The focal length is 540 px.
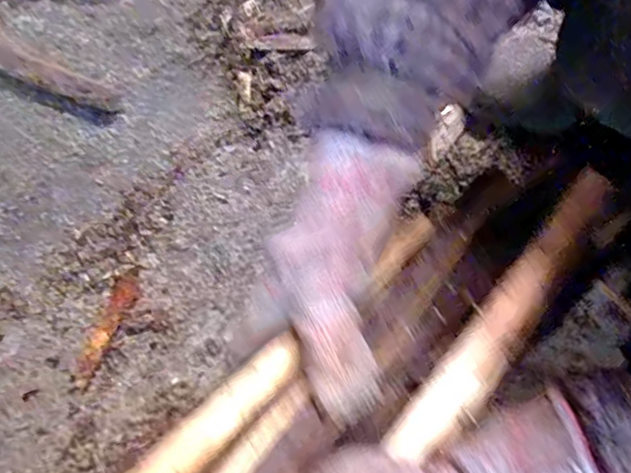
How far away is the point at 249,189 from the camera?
1.639ft

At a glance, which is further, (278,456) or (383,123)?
(383,123)

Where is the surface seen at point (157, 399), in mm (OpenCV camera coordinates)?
(-119, 130, 448)

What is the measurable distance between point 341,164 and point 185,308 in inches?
10.03

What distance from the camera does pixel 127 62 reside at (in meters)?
0.575

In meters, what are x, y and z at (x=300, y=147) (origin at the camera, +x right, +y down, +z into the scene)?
(-0.010, -0.080, 0.506)

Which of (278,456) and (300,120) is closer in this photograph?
(278,456)

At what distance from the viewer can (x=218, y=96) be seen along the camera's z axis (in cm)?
54.3

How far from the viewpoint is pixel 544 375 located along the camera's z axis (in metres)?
0.253

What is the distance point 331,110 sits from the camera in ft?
0.890

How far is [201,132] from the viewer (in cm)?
53.2

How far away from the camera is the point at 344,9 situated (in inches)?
10.27

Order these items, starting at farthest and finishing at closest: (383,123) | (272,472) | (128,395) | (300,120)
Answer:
(300,120)
(128,395)
(383,123)
(272,472)

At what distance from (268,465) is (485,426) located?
0.347ft

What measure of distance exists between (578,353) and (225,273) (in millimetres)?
308

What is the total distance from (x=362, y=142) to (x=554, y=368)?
0.486 ft

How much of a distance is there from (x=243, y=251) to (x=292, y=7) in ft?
0.799

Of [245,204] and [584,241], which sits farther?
[245,204]

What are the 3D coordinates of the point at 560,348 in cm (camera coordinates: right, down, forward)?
(12.6, 5.8, 25.6)

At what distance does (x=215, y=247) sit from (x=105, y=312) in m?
0.103

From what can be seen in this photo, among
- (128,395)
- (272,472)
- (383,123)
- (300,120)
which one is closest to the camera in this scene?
(272,472)

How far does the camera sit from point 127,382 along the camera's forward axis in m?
0.462

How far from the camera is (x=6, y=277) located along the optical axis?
52.2 cm
